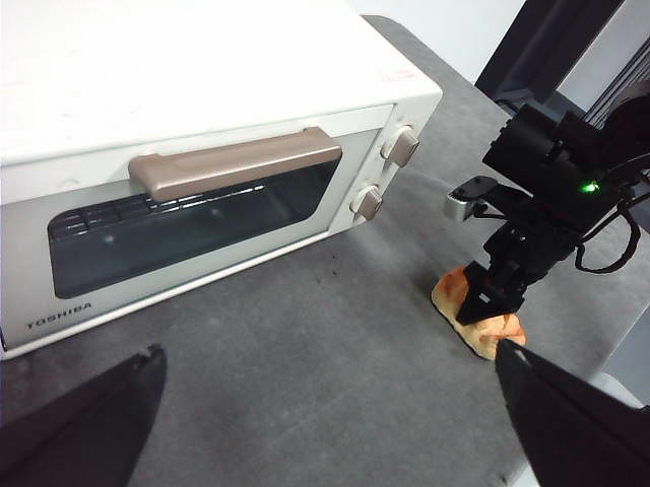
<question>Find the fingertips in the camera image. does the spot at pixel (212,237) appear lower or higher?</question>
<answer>Higher.</answer>
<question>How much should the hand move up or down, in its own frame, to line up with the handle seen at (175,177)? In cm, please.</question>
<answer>Up by 2.0 centimeters.</answer>
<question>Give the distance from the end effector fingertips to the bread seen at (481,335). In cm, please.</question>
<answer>39.4 centimeters.</answer>
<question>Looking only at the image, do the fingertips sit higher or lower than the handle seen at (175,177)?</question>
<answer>Lower.</answer>
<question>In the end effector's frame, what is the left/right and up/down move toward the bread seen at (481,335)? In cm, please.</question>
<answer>Right by 15.4 centimeters, then down by 18.6 centimeters.</answer>
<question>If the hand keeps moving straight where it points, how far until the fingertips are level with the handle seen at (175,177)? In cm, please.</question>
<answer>13.2 centimeters.</answer>
